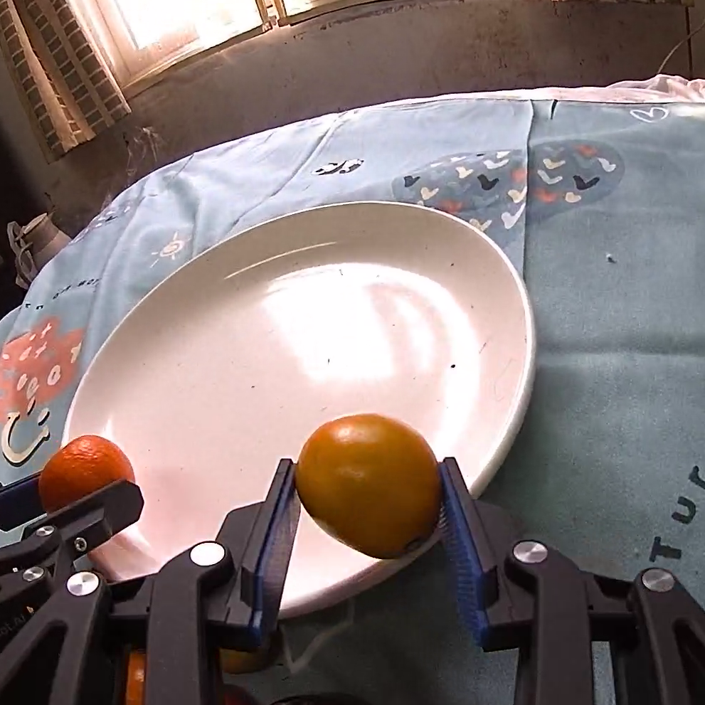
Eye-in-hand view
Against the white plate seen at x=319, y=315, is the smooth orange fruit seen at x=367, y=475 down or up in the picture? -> Down.
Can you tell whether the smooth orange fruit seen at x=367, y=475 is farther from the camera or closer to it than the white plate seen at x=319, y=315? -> Closer.
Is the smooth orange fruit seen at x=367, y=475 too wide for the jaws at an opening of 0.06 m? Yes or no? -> No.
